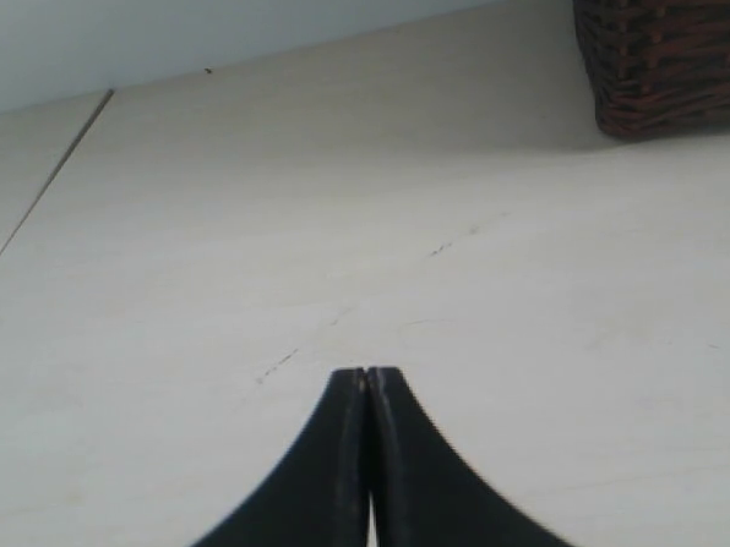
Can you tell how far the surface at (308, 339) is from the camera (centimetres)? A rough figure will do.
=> approx. 35 cm
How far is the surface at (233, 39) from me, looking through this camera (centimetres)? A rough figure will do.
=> approx. 64 cm
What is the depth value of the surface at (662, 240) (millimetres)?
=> approx. 335 mm
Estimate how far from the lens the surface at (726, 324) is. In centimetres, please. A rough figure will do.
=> approx. 29 cm
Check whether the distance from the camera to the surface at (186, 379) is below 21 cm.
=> no
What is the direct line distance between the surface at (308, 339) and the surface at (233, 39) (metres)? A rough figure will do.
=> approx. 0.43 m
